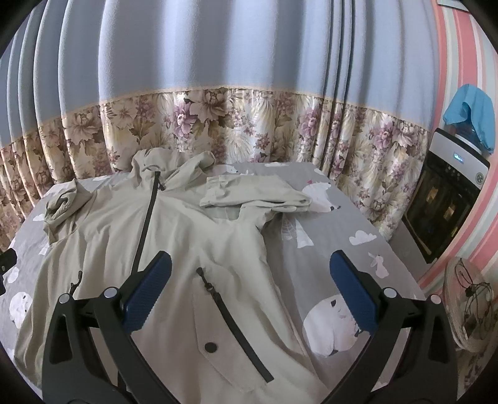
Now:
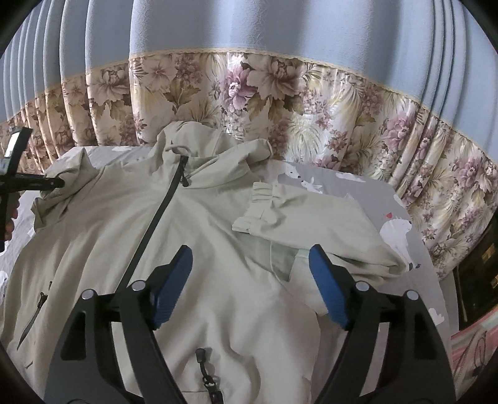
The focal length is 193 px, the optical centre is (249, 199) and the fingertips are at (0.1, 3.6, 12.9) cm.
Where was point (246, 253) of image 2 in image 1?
[211, 215]
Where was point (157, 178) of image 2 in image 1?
[141, 189]
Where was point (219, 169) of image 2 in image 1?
[183, 174]
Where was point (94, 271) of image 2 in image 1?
[115, 250]
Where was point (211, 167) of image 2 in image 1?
[177, 175]
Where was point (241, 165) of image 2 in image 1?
[197, 169]
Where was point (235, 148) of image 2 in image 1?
[190, 160]
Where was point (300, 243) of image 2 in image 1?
[241, 200]
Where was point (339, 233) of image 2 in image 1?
[263, 190]
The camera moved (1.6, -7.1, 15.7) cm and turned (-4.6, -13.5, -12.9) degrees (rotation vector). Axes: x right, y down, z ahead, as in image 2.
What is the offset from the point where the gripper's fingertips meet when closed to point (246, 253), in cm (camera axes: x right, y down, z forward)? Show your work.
In image 1: (211, 215)
Lens distortion: small
Corrected for the turn = (211, 215) rotated by (4.6, 13.5, 12.9) degrees = (256, 196)
Shift in y = 196 - 253 = -57 px
Pixels from centre = 196 - 199 = -3 px
Depth = (focal length * move down - pixels from centre * move ahead) / shift = (193 * (-7.1) - (-3) * 15.7) / (-57) = (-1370.3 - (-47.1)) / (-57) = -1323.2 / (-57) = 23.2 cm
Right of the camera ≈ -0.3 cm
Down from the camera ≈ 6.8 cm
Offset = (right, down, depth) - fingertips = (-0.3, 6.8, 23.2) - (0.1, 3.6, 12.9) = (-0.4, 3.2, 10.3) cm
Is that point where the fingertips would close? no
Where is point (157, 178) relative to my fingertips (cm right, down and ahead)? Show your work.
In image 1: (141, 189)
Lens distortion: too large to triangulate
Depth ≈ 31.6 cm
Right of the camera ≈ -16.3 cm
Down from the camera ≈ -3.7 cm
Offset = (right, down, depth) - fingertips = (-16.3, -3.7, 31.6) - (0.1, 3.6, 12.9) = (-16.4, -7.3, 18.7) cm
Is that point where the fingertips would close? no
